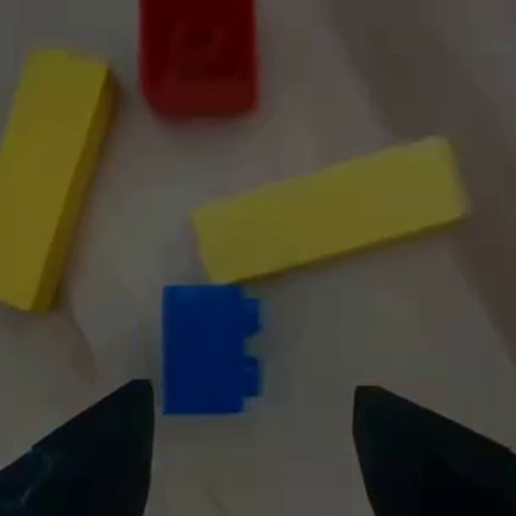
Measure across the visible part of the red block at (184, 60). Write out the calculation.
Physical size ~ 3.1 cm
Opposite edges: (141, 60), (256, 60)
Size in the image = 256 - 141 = 115 px
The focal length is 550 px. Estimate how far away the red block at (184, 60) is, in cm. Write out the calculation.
Distance = focal length * physical size / size in the image = 550 * 3.1 / 115 = 14.8 cm
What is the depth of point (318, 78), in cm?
16.6
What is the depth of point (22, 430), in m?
0.170
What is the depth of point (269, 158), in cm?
16.6
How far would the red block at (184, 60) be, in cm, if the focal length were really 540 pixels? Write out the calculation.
Distance = focal length * physical size / size in the image = 540 * 3.1 / 115 = 14.6 cm
